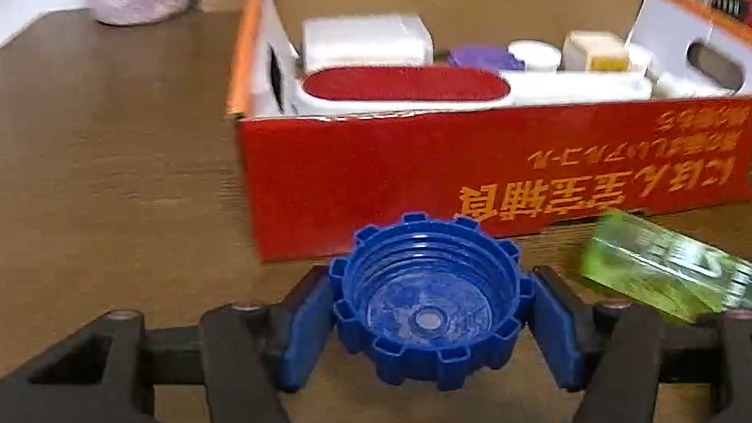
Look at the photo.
If the gripper is at the image centre, which way, right or left, must it move in the image to reach the green bottle @ (677, 265)?
Answer: right
To make the blue notched screw cap @ (430, 303) bump the green bottle @ (677, 265) by a sideways shove, should the shove go rightward or leftward, as the camera sees it?
Answer: rightward
